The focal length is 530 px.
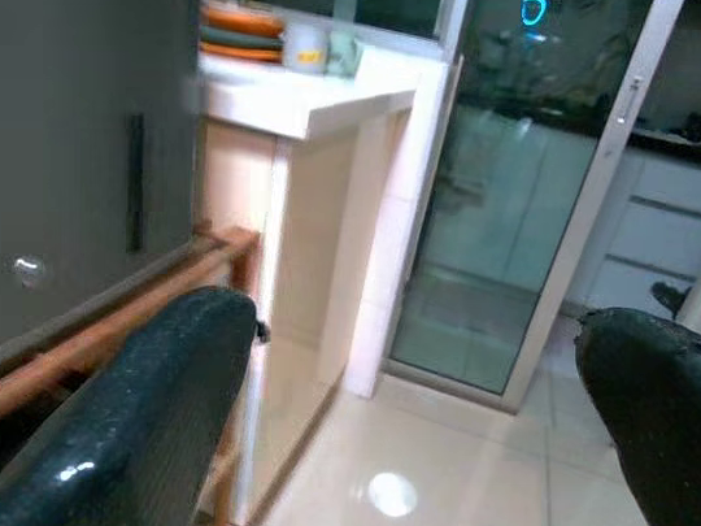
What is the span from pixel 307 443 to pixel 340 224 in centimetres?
54.9

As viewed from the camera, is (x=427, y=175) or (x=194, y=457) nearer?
(x=194, y=457)

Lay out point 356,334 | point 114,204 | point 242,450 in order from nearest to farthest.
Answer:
point 114,204 < point 242,450 < point 356,334

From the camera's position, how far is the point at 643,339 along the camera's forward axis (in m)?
0.080

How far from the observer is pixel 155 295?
1.650 feet

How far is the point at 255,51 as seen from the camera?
3.053 feet

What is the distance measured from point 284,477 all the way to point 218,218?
2.132 ft

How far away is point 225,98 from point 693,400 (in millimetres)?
591

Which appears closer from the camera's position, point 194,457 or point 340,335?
point 194,457

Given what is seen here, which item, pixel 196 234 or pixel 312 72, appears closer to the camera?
pixel 196 234

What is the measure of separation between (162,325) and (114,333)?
418mm

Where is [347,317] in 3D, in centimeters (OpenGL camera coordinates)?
(-0.6, -11.7, -113.0)

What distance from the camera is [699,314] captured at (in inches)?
45.24

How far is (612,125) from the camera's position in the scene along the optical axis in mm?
1063

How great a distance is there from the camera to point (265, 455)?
2.888ft

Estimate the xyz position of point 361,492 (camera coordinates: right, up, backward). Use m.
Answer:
(0.024, -0.474, -1.080)

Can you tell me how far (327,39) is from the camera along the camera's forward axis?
3.062ft

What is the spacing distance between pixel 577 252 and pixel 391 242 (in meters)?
0.428

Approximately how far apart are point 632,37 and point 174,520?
1.204 metres

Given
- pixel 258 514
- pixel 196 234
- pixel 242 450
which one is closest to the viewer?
pixel 196 234

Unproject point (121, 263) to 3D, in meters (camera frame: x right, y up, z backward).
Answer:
(-0.197, 0.000, -0.465)

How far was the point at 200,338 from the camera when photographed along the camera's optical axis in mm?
76

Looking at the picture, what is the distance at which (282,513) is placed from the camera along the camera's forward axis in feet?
3.308
